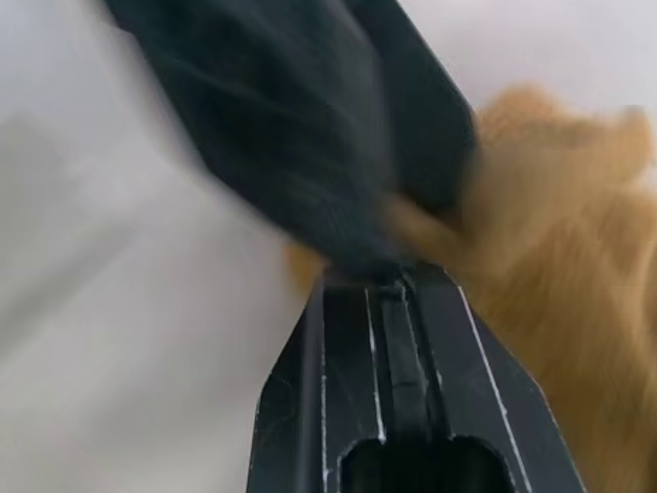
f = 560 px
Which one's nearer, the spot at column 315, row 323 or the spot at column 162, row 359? spot at column 315, row 323
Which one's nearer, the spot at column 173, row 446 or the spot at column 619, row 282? spot at column 619, row 282
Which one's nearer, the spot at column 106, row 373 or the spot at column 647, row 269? spot at column 647, row 269
